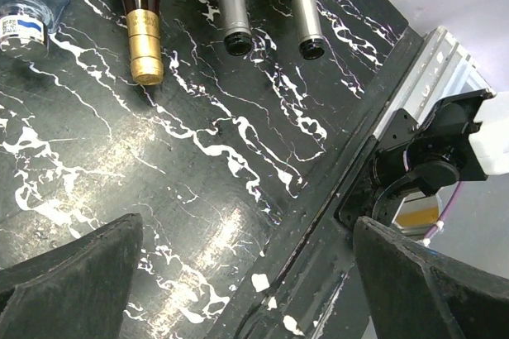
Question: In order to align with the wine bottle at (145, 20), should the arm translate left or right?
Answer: left

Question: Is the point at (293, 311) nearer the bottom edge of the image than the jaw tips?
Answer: yes

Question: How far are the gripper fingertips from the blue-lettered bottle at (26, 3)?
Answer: 263 millimeters

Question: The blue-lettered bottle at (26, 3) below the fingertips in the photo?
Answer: no

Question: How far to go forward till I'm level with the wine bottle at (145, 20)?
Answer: 241 millimeters

